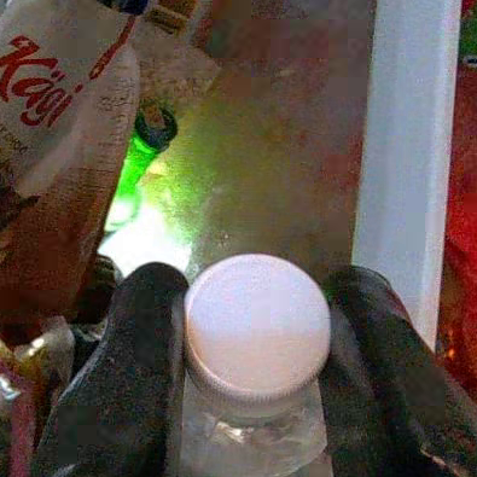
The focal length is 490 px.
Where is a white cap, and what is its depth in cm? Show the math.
Location: (256, 312)
Opposite edges: (257, 255), (257, 416)
Size in the image = 416 - 255 = 161 px
Actual size ≈ 2.8 cm
Depth = focal length × actual size / size in the image = 490 × 2.8 / 161 = 8.5 cm
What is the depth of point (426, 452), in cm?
5.8
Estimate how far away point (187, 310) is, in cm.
8.5
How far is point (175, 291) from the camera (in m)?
0.09
